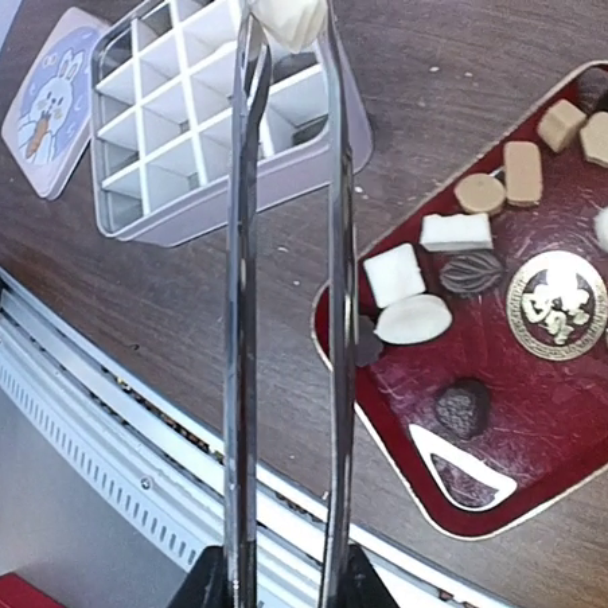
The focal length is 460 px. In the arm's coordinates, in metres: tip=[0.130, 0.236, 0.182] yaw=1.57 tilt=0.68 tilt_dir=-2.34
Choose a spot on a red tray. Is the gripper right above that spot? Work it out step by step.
Red tray: pixel (566, 417)
Where the gripper would land: (283, 563)
Error right in the image: about 0.073 m
Error up in the image: about 0.005 m
Image right, in the arm's axes = (cos(yaw), sin(yaw)) = (cos(1.57), sin(1.57)) = (0.001, 1.000)
Image up, in the arm's axes = (-sin(yaw), cos(yaw)) = (-1.000, 0.001)
Move = error right * image right + error up * image up = 0.073 * (0.001, 1.000) + 0.005 * (-1.000, 0.001) = (-0.005, 0.073) m
Goal = tip + move = (0.130, 0.236) + (-0.005, 0.073) = (0.125, 0.309) m
Distance to move = sqrt((-0.005)^2 + 0.073^2) = 0.073 m
Lined up (within 0.02 m)? 0.073 >= 0.02, so no
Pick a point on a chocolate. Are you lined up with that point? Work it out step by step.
Chocolate: pixel (476, 272)
Where the gripper would land: (283, 563)
Error right in the image: about 0.026 m
Error up in the image: about 0.081 m
Image right, in the arm's axes = (cos(yaw), sin(yaw)) = (cos(1.57), sin(1.57)) = (0.001, 1.000)
Image up, in the arm's axes = (-sin(yaw), cos(yaw)) = (-1.000, 0.001)
Move = error right * image right + error up * image up = 0.026 * (0.001, 1.000) + 0.081 * (-1.000, 0.001) = (-0.081, 0.026) m
Goal = tip + move = (0.130, 0.236) + (-0.081, 0.026) = (0.049, 0.262) m
Distance to move = sqrt((-0.081)^2 + 0.026^2) = 0.085 m
Lined up (within 0.02 m)? 0.085 >= 0.02, so no
